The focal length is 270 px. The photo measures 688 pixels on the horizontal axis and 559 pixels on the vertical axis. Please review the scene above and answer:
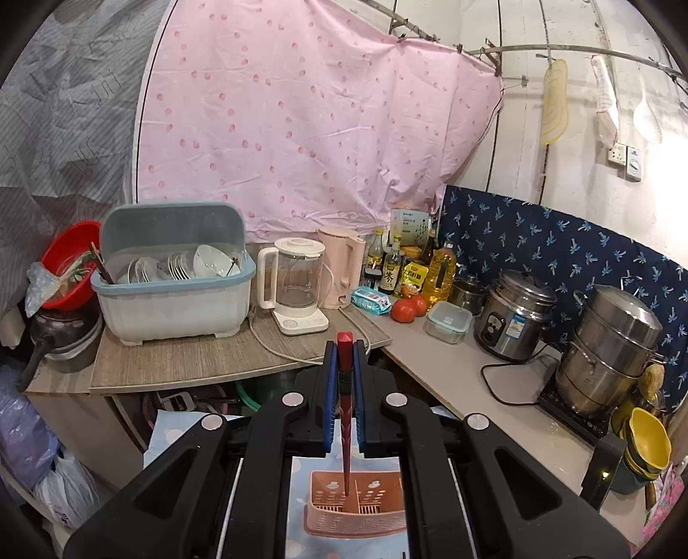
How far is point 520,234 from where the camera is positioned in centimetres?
89.2

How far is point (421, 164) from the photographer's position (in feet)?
3.363

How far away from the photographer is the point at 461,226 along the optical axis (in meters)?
1.154

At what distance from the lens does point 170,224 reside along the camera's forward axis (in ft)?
1.952

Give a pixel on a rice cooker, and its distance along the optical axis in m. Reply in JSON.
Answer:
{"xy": [515, 314], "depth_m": 0.679}

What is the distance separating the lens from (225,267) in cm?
63.9

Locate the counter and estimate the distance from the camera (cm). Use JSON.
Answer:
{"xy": [495, 387], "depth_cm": 61.1}

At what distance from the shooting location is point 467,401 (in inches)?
22.08

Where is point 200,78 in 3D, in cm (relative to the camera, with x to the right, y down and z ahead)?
(-39.8, -55.2, 48.9)

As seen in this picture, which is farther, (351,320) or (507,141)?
(507,141)

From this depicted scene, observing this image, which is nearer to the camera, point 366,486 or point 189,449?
point 189,449

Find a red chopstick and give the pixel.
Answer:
(345, 413)

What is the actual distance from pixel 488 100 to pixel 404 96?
0.443 metres

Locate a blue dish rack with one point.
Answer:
(172, 280)

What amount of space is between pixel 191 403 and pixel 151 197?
642 millimetres

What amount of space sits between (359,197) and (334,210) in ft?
0.367

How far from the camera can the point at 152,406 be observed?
1.925 ft

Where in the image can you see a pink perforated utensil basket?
(357, 511)

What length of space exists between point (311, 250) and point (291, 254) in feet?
0.181

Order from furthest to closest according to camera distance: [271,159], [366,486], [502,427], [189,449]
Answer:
[271,159] → [502,427] → [366,486] → [189,449]

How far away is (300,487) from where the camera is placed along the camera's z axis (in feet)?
1.139

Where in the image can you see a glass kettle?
(296, 288)

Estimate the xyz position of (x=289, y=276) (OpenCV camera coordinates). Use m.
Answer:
(-0.145, -0.007, 0.690)
